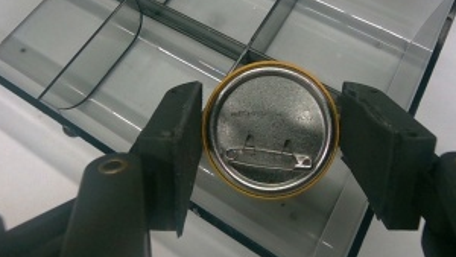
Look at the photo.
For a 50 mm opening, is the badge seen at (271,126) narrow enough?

Yes.

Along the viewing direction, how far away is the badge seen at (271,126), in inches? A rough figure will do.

About 4 in.

